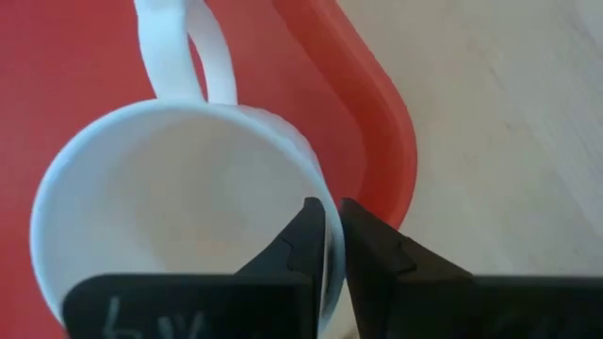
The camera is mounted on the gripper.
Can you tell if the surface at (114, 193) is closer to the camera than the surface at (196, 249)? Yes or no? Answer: Yes
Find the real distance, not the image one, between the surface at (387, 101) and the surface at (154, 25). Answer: 4.4in
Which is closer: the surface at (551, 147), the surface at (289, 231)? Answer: The surface at (289, 231)
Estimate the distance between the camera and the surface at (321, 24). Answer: 6.1in
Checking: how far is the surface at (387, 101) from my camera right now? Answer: 6.1in
